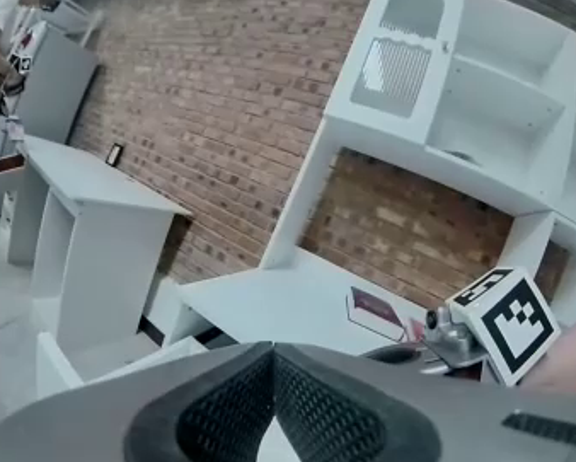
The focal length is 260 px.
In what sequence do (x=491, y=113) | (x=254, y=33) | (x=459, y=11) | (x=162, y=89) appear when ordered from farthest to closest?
(x=162, y=89) → (x=254, y=33) → (x=491, y=113) → (x=459, y=11)

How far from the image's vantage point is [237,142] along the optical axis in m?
1.173

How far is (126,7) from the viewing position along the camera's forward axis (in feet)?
5.269

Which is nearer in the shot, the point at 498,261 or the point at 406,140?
the point at 406,140

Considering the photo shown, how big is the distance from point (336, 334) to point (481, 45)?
3.904ft

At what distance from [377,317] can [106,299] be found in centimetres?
106.4

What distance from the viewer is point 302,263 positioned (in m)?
0.980

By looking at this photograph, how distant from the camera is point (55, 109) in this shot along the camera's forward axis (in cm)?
144.6

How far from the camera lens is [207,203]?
4.014 ft

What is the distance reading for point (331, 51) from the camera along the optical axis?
1.033m

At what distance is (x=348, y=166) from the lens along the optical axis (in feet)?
3.289

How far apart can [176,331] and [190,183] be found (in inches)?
37.00

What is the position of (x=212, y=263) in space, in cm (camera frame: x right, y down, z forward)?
(-36.5, 15.9, 120.8)

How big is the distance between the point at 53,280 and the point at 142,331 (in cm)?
54.5

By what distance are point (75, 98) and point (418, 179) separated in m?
2.473

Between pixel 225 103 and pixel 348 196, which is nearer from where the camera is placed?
pixel 348 196

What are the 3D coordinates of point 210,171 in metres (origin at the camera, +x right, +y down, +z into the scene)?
(-0.385, -0.296, 1.221)

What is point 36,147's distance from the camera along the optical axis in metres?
0.986

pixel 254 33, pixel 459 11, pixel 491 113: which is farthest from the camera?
pixel 254 33

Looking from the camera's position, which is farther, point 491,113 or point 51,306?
point 51,306

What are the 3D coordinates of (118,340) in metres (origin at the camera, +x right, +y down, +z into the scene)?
(-0.848, 0.566, 1.105)

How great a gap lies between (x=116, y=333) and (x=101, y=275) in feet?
1.278

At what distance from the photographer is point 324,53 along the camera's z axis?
3.419 ft
